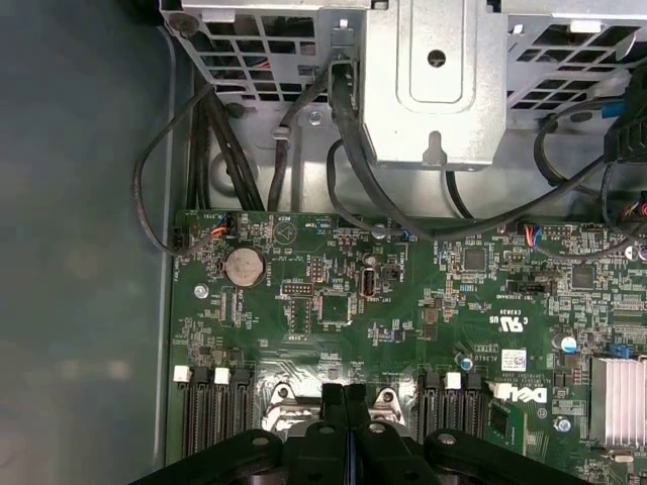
### Which one is closer to the lens, point (519,182) or point (331,463), in this image?
point (331,463)

### What's the straight distance from the coin battery at (244,265) over to the green board at (304,237)?
about 35 mm

### From the camera's point of view, is the green board at (304,237) more than 100 mm away?
yep

### How far is point (331,463) away from point (634,284)?
about 206 mm

### Less than 170 mm between the lens and the coin battery at (244,265)?
nope

### What's the distance to point (403,54) from the camera position?
about 135 mm

